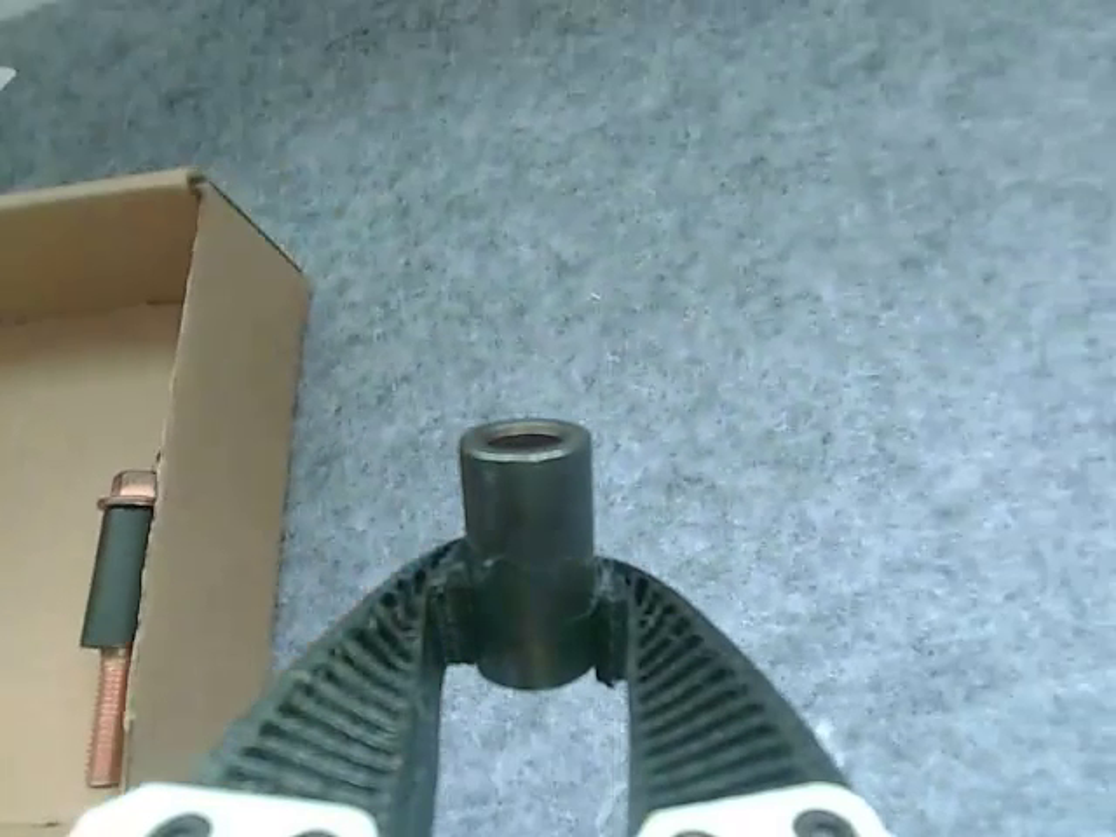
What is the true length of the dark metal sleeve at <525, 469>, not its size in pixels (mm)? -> 36 millimeters
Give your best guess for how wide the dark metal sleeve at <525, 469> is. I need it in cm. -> 1.7 centimeters
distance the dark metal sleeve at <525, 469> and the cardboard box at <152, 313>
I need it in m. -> 0.188 meters
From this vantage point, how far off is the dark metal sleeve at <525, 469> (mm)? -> 98 millimeters
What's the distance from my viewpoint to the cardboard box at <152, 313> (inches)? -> 9.3 inches
